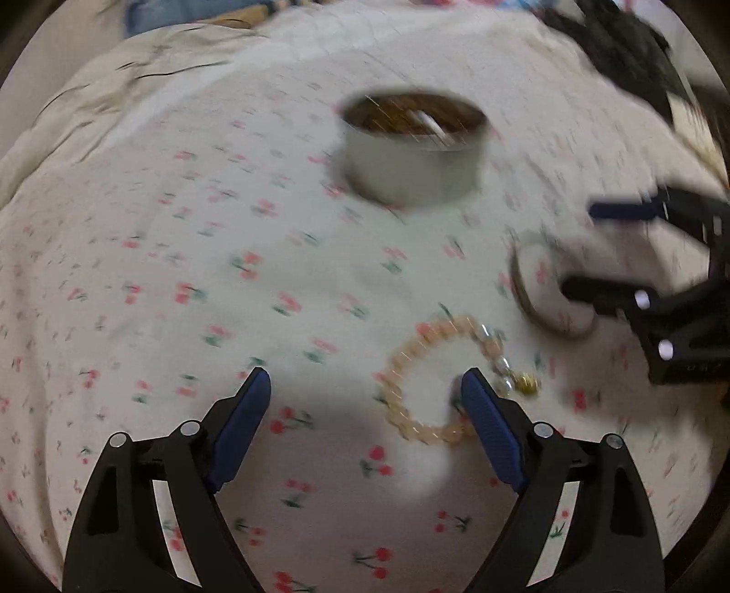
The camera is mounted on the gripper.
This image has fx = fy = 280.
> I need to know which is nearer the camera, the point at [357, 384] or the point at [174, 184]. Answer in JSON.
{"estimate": "point at [357, 384]"}
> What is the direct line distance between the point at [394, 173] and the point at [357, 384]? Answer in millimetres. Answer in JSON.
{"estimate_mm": 114}
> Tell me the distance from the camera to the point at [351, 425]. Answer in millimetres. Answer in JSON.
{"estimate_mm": 110}
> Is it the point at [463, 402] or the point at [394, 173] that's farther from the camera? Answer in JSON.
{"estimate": "point at [394, 173]"}
